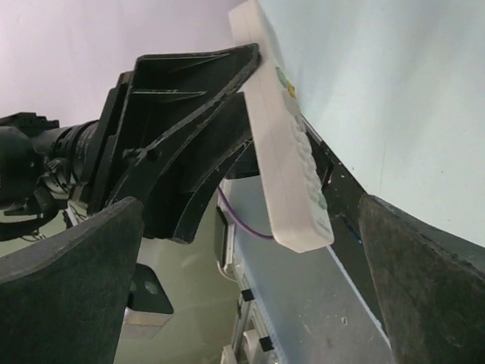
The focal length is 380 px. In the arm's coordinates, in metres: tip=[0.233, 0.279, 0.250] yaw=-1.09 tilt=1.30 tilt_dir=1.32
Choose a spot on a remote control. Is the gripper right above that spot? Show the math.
Remote control: at (286, 163)
Where the gripper would land: (307, 192)
Offset right in the image: about -0.014 m
Offset up in the image: about 0.010 m
Image right, in the arm's axes = (cos(yaw), sin(yaw)) = (cos(-1.09), sin(-1.09)) = (0.462, -0.887)
Image up, in the arm's axes = (-sin(yaw), cos(yaw)) = (0.887, 0.462)
Move = offset right * image right + offset up * image up = -0.014 * (0.462, -0.887) + 0.010 * (0.887, 0.462) = (0.002, 0.017) m
New position = tip + move = (0.233, 0.279) + (0.002, 0.017) = (0.235, 0.296) m
Length of the move = sqrt(0.002^2 + 0.017^2) = 0.017 m
Lined up (within 0.02 m)? 0.017 < 0.02, so yes
